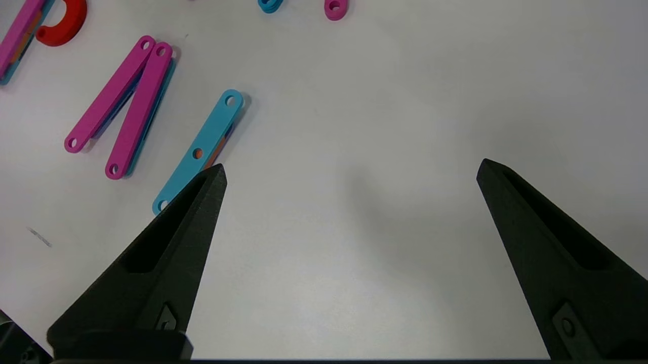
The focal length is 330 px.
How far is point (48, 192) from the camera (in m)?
0.31
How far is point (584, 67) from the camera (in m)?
0.22
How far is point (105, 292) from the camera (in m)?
0.07
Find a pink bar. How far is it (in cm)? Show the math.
Position in the image: (99, 109)
Endpoints: (69, 151), (153, 38)
Apparent span = √((153 − 69)² + (151 − 38)²) = 141 px
Real span ≈ 12.8 cm
Depth = focal length × real span / apparent span = 330 × 12.8 / 141 = 30.0 cm
